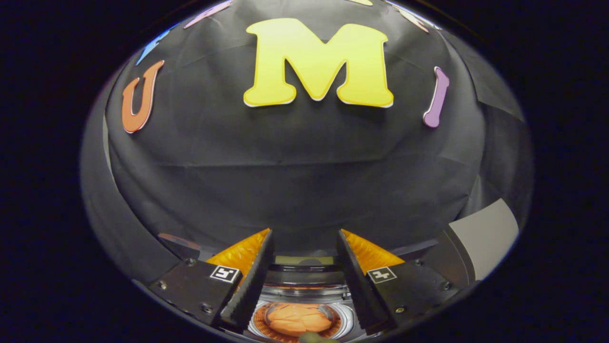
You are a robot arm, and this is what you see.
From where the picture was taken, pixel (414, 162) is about 439 millimeters away.
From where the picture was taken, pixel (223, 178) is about 383 millimeters away.
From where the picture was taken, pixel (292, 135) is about 350 millimeters away.
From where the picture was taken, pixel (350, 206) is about 472 millimeters away.
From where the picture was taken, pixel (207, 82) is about 246 millimeters away.
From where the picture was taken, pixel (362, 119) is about 352 millimeters away.
